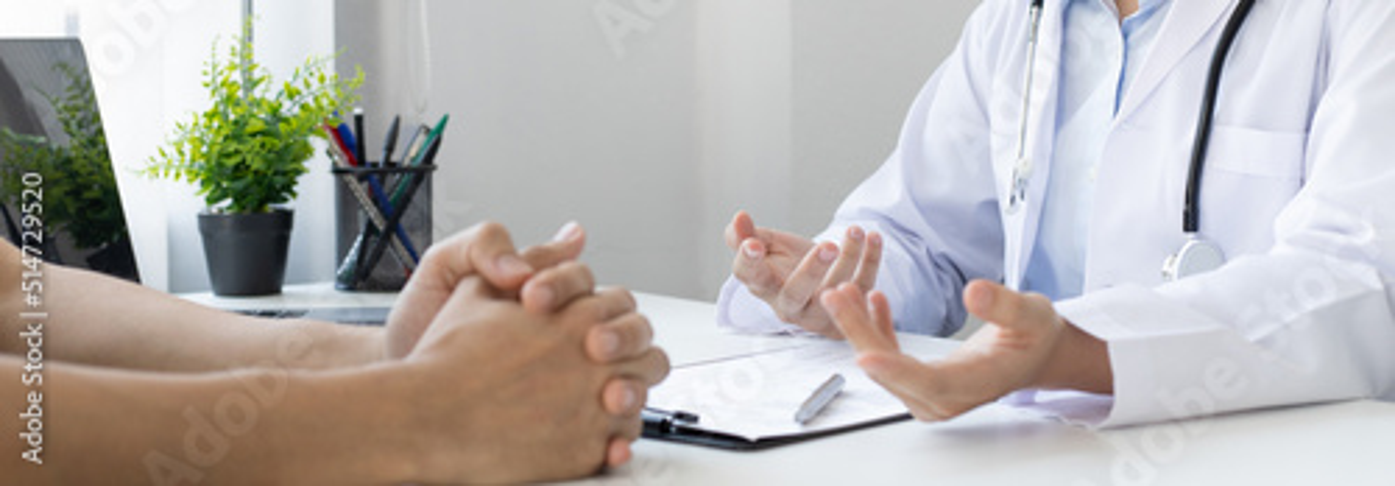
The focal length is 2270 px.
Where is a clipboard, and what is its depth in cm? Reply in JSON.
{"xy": [774, 398], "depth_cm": 140.2}
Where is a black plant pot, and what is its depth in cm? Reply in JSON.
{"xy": [246, 252], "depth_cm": 200.1}
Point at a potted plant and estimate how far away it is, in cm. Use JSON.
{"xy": [252, 163], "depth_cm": 197.9}
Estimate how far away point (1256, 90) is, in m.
1.63
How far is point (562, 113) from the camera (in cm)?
239.6
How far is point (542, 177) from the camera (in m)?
2.39
